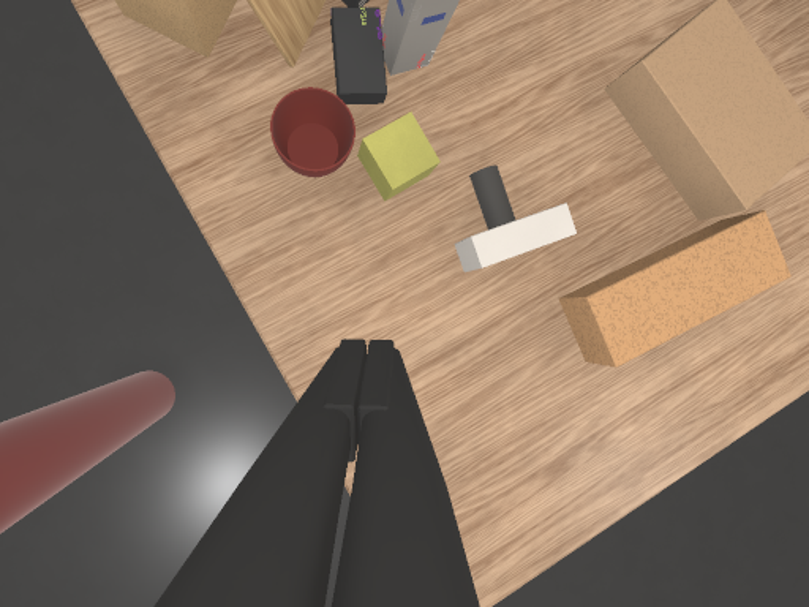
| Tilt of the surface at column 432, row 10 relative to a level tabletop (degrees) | 90 |
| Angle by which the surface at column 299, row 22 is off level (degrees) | 68 |
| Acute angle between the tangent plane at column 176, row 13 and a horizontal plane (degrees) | 90 |
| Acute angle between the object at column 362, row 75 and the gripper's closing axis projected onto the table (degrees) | 83 |
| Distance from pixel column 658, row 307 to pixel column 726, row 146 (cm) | 12 |
